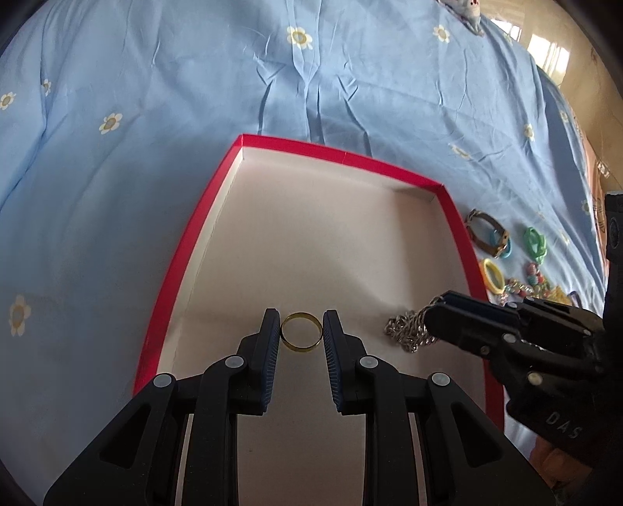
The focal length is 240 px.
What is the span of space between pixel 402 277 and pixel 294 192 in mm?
110

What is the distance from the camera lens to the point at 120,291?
13.7 centimetres

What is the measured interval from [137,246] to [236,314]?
4.09 inches

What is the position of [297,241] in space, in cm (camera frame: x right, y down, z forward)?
(-0.2, -1.1, 17.0)

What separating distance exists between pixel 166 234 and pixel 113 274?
0.181 feet

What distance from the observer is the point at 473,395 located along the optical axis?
116mm

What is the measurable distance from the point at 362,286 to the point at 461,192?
0.208 meters

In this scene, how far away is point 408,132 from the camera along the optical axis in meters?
0.309

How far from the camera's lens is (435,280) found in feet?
0.565

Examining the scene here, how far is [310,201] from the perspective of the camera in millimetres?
194

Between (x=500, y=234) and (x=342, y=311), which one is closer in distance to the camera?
(x=342, y=311)

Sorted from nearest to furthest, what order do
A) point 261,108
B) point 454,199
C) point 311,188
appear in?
point 311,188 → point 454,199 → point 261,108

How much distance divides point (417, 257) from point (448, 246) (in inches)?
1.60

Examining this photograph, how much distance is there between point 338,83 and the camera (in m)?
0.307

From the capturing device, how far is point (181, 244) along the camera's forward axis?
0.397 ft

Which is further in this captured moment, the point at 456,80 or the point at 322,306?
the point at 456,80

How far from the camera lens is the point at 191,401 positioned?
0.202ft

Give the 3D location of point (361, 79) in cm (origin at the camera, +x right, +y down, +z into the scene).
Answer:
(10.2, -29.3, 31.2)

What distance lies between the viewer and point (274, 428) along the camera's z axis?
10.1 cm

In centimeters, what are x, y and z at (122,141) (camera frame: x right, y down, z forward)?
(-24.4, -15.6, 23.4)

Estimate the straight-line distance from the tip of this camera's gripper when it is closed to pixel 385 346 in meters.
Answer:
0.058

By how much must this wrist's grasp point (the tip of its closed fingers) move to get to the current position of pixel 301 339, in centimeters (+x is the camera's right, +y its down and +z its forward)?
(0.1, 1.3, 0.0)

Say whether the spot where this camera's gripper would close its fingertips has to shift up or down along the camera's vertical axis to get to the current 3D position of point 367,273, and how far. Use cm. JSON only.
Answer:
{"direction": "up", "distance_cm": 2.2}

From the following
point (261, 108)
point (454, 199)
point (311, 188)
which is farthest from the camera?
point (261, 108)

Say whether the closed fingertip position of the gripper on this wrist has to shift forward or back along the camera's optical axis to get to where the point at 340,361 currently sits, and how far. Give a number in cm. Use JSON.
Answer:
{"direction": "back", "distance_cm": 4.9}

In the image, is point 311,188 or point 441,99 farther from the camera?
point 441,99

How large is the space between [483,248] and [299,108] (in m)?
0.305
